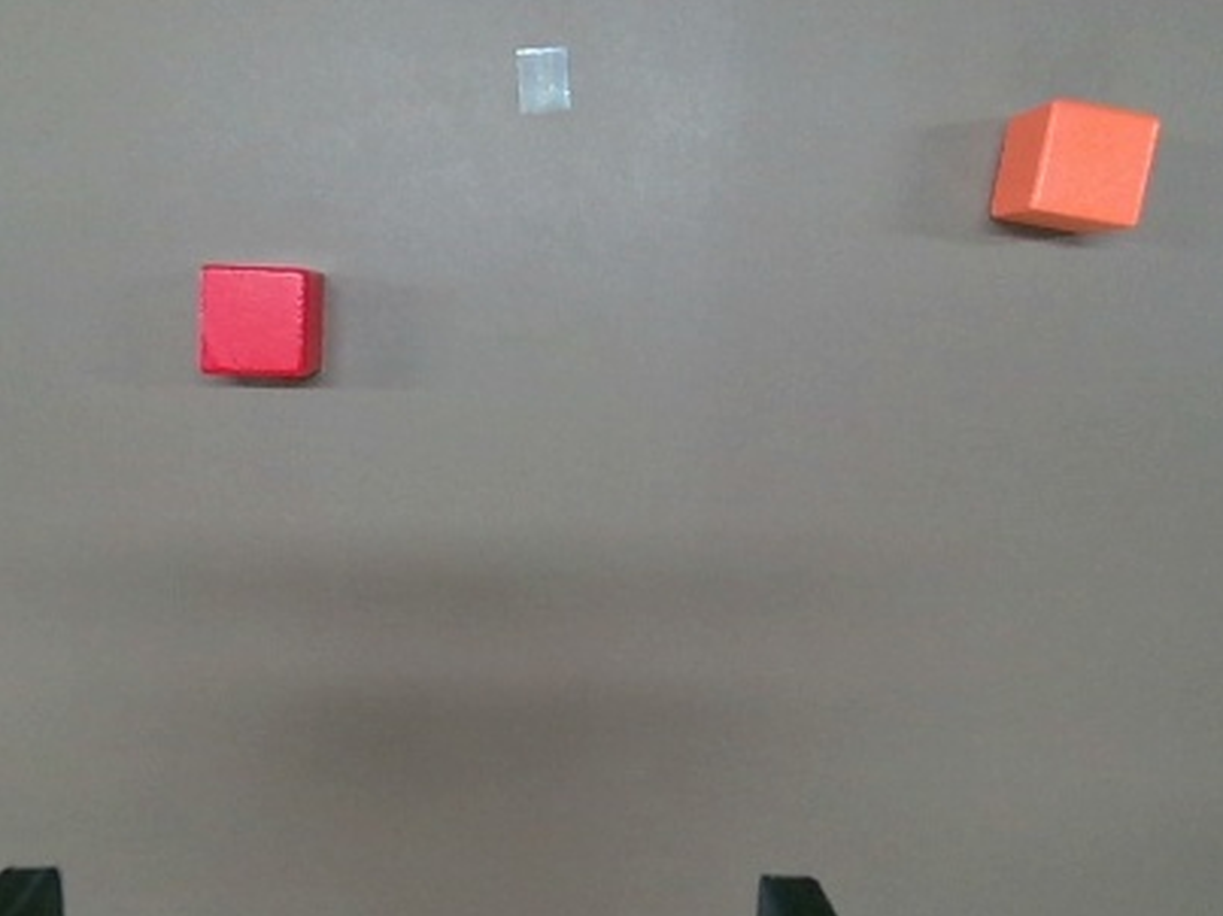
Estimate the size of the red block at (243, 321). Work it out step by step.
Physical size ≈ 5.3 cm
Edges: (202, 319), (320, 326)
Size in pixels = √((320 − 202)² + (326 − 319)²) = 118 px
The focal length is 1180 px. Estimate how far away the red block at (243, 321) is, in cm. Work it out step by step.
Distance = focal length × physical size ÷ size in pixels = 1180 × 5.3 ÷ 118 = 53.0 cm
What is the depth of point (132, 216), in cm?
57.3
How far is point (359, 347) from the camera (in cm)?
58.1
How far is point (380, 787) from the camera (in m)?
0.611
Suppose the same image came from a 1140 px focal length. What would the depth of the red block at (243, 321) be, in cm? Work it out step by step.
Distance = focal length × physical size ÷ size in pixels = 1140 × 5.3 ÷ 118 = 51.2 cm
